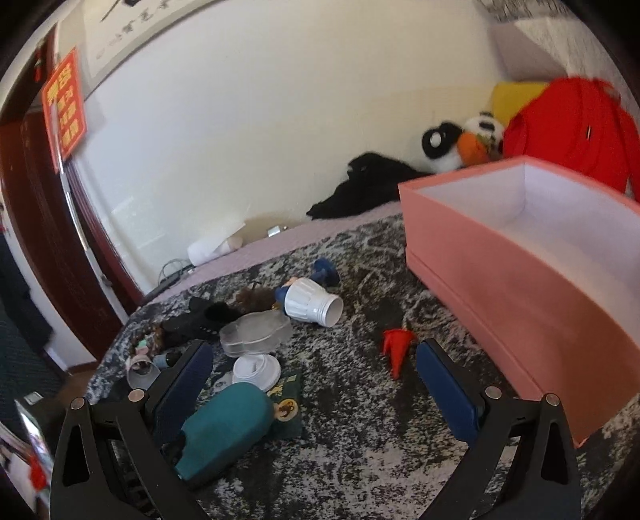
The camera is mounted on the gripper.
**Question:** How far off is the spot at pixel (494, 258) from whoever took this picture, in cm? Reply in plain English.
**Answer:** In this image, the depth of the spot at pixel (494, 258) is roughly 16 cm.

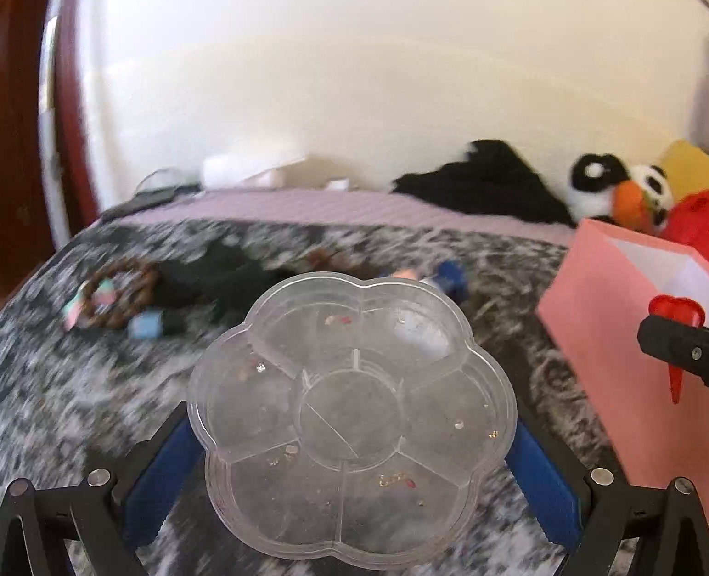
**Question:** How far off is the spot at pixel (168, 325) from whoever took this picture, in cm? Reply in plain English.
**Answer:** In this image, the depth of the spot at pixel (168, 325) is roughly 27 cm.

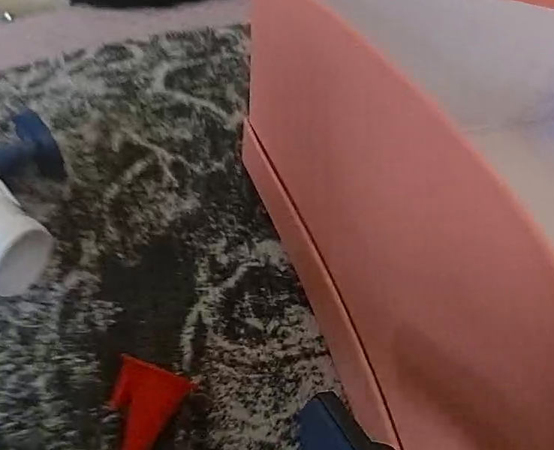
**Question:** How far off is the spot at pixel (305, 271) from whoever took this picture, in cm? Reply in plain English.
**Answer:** In this image, the depth of the spot at pixel (305, 271) is roughly 21 cm.

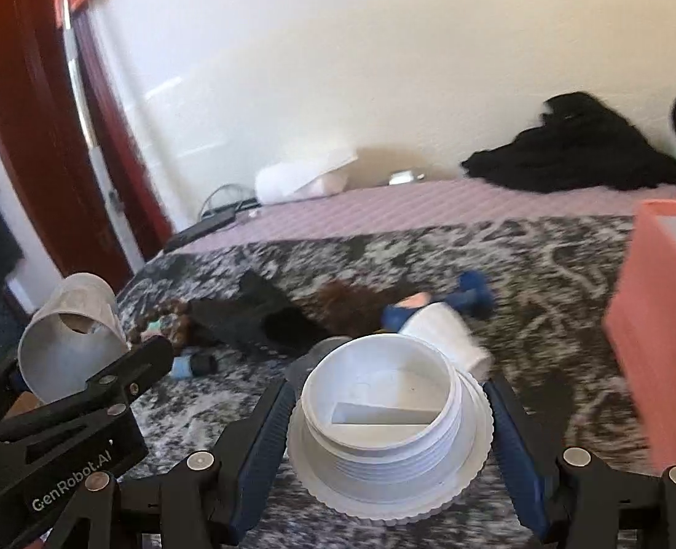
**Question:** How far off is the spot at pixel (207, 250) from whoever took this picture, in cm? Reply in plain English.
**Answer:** In this image, the depth of the spot at pixel (207, 250) is roughly 62 cm.

